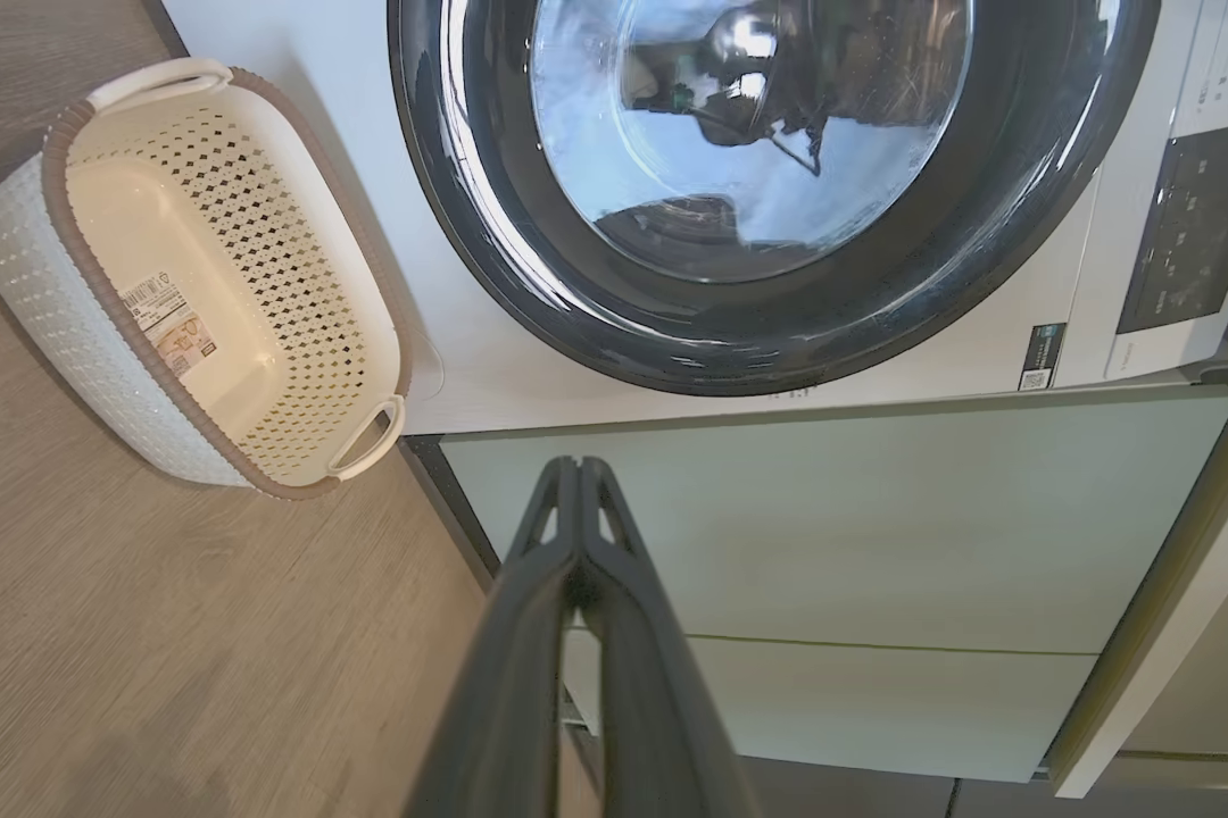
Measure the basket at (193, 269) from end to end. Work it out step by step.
Real span ≈ 28.8 cm
Opposite edges: (81, 101), (336, 483)
Span in pixels = √((336 - 81)² + (483 - 101)²) = 459 px
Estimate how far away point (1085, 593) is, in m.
0.598
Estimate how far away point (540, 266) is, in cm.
47.0
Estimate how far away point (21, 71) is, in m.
0.373
